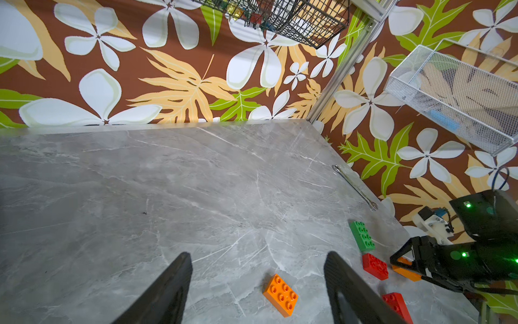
in-hand camera vertical offset from the gripper's centerline to the small orange block at [279, 294]: 22 centimetres down
left or right from the jaws to the green brick at [365, 244]: right
lateral correction for the small orange block at [279, 294]: right
the small orange block at [279, 294] along-axis distance ahead of gripper: 11 centimetres
